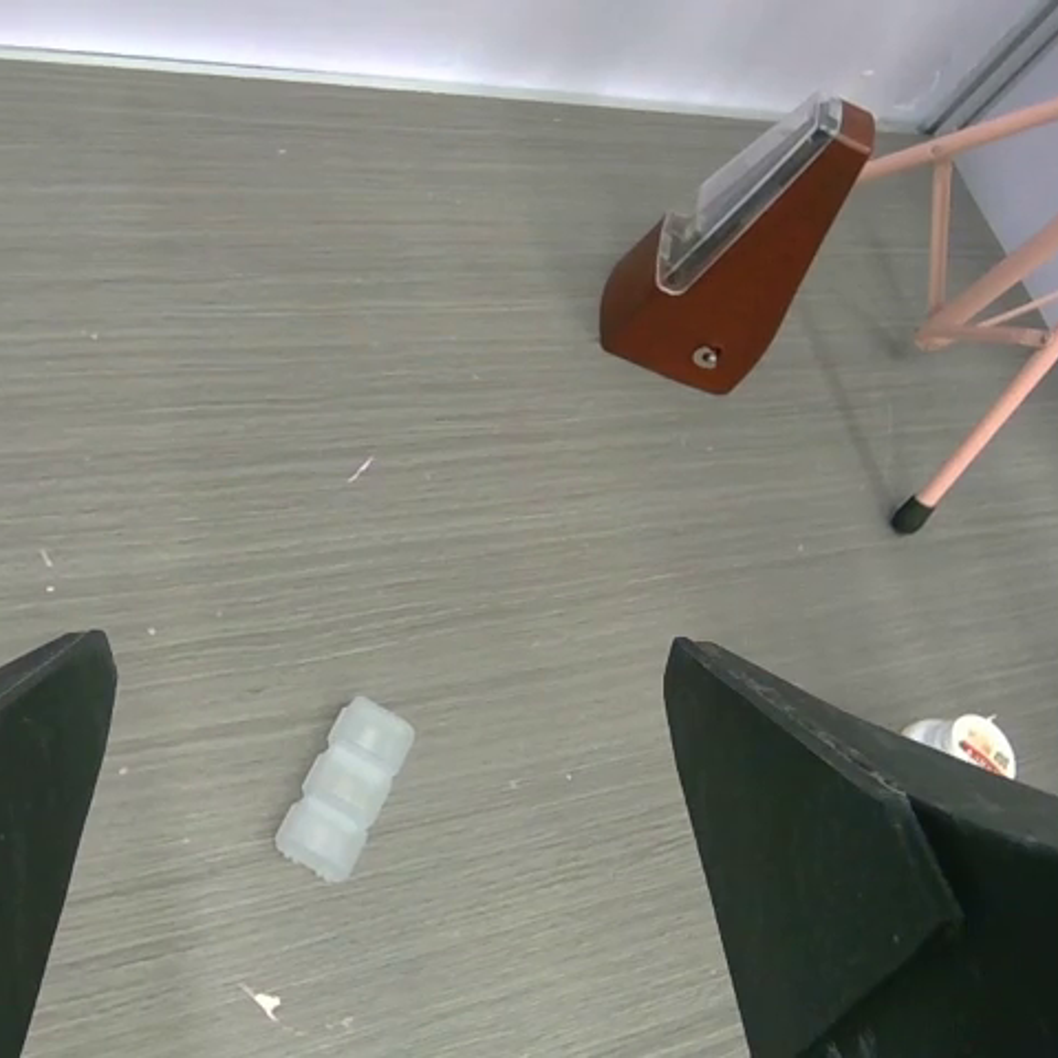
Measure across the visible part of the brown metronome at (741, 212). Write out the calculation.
Real size ~ 18.3 cm
Endpoints: (657, 371), (794, 112)
Apparent size = sqrt((794 - 657)**2 + (371 - 112)**2) = 293 px
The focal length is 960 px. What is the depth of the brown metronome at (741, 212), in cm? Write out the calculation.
Depth = focal length * real size / apparent size = 960 * 18.3 / 293 = 60.0 cm
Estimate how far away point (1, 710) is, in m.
0.11
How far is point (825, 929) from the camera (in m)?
0.09
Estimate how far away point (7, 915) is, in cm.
10.8
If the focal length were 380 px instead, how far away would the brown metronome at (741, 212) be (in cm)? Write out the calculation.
Depth = focal length * real size / apparent size = 380 * 18.3 / 293 = 23.7 cm
